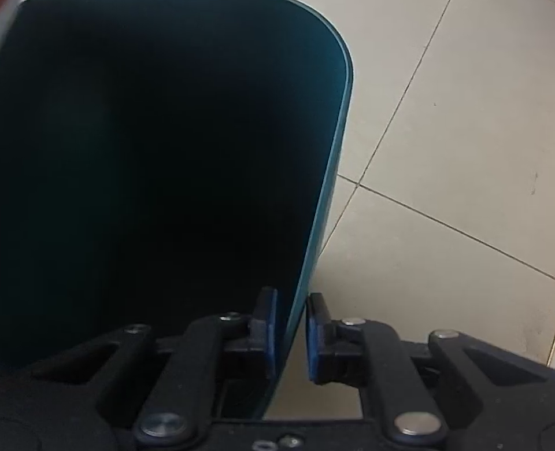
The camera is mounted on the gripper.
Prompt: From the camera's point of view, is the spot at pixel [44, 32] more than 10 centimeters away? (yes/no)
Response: Yes.

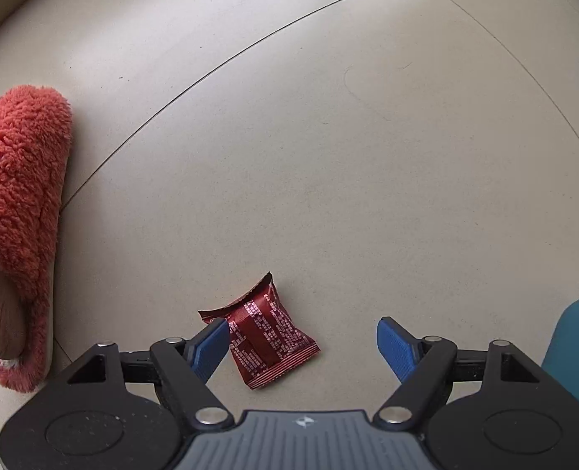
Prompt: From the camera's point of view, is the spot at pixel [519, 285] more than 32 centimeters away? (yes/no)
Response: No.

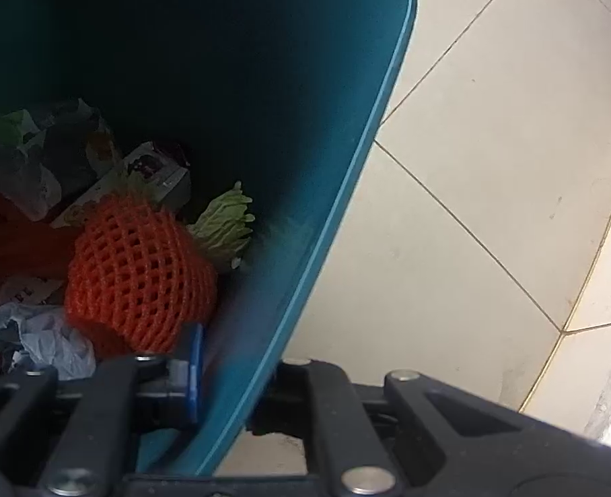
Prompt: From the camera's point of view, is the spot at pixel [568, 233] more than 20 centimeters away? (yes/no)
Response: Yes.

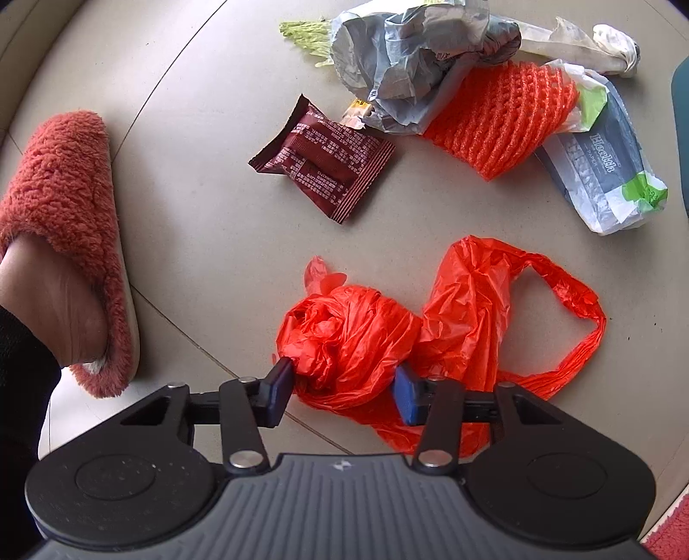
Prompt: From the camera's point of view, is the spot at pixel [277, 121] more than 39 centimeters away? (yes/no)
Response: No.

